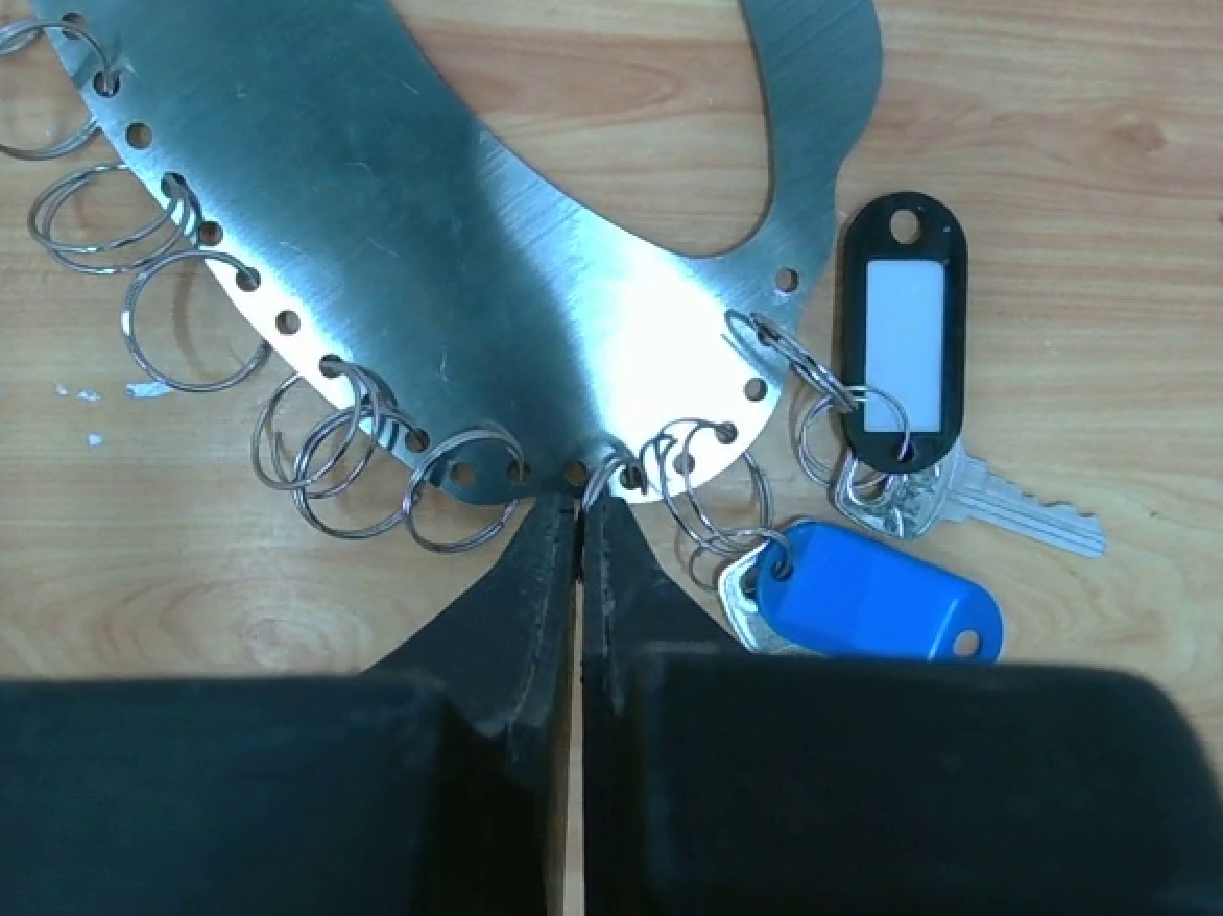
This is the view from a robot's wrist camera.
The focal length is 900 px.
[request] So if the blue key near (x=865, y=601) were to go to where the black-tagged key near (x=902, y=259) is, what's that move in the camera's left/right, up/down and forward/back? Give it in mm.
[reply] right 5, up 59, back 4
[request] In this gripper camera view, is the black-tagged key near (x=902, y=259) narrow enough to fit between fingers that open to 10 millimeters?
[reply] no
